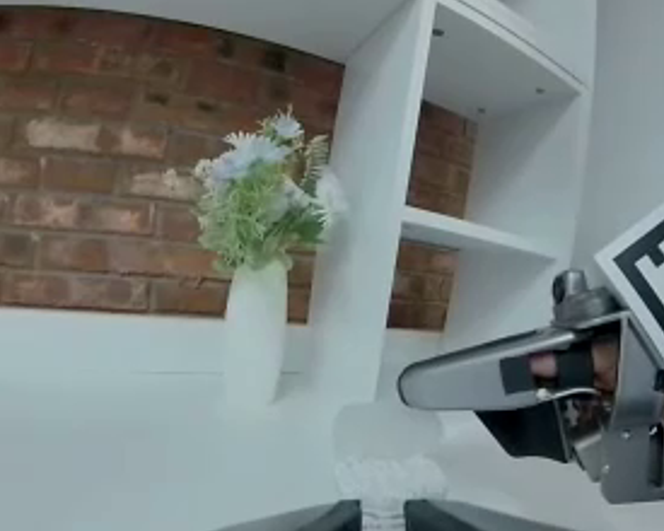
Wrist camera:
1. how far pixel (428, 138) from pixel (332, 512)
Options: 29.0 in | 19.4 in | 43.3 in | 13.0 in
29.0 in
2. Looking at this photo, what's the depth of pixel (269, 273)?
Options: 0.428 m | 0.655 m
0.428 m
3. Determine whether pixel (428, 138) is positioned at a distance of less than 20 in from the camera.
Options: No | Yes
No
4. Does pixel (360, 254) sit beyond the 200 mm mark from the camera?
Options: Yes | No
Yes
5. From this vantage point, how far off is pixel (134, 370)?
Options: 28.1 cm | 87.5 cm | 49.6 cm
49.6 cm
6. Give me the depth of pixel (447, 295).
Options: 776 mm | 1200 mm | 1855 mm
776 mm
